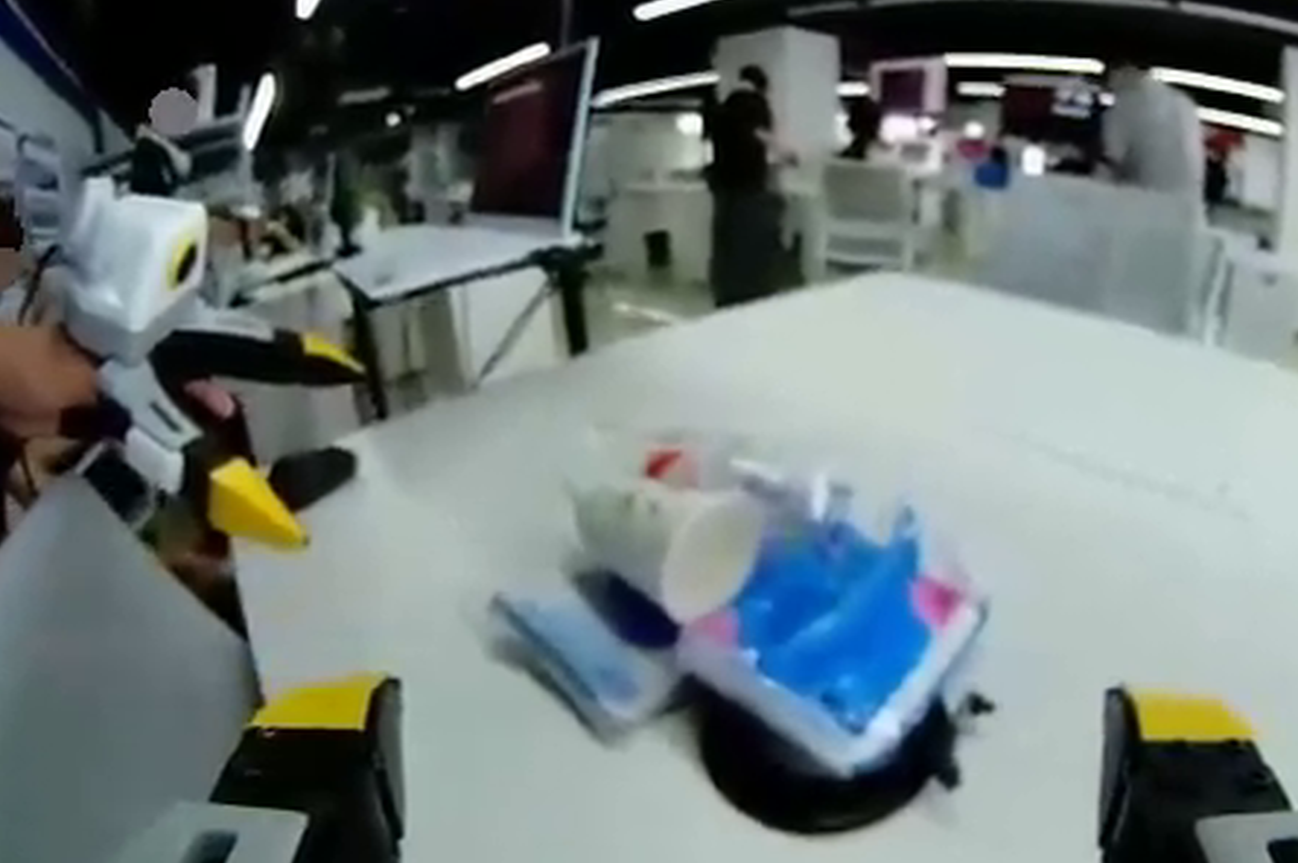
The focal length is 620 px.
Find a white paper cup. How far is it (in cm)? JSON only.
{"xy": [686, 546], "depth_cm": 28.9}
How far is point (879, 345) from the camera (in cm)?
77.1
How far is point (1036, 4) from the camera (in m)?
4.00
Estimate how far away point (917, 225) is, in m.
2.82
